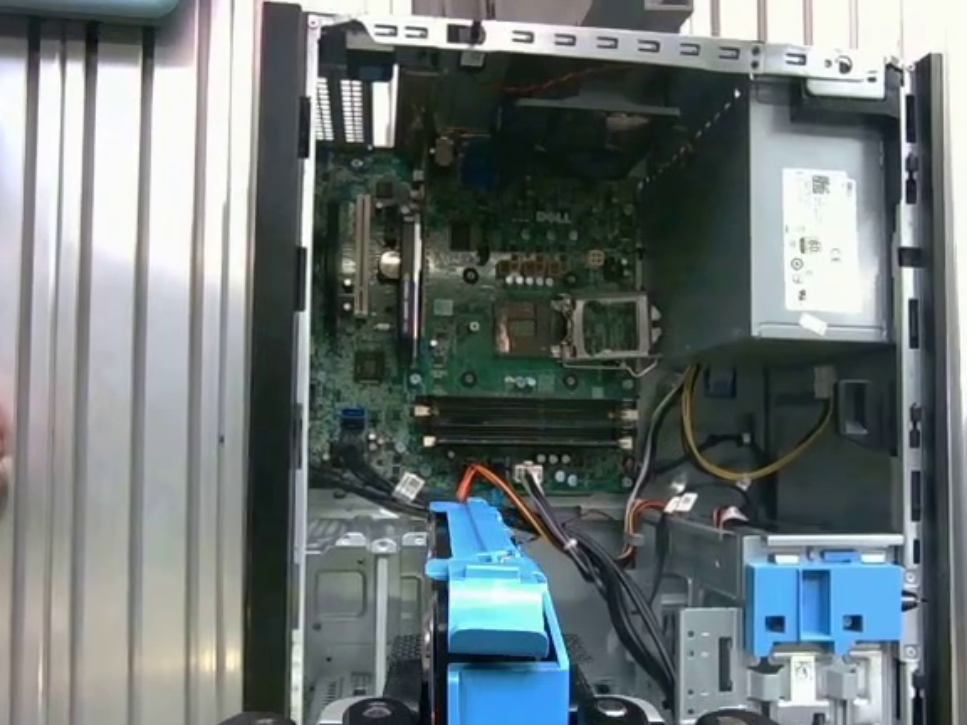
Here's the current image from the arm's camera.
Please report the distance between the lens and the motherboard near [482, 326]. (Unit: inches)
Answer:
19.0
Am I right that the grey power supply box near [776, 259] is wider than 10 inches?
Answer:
no
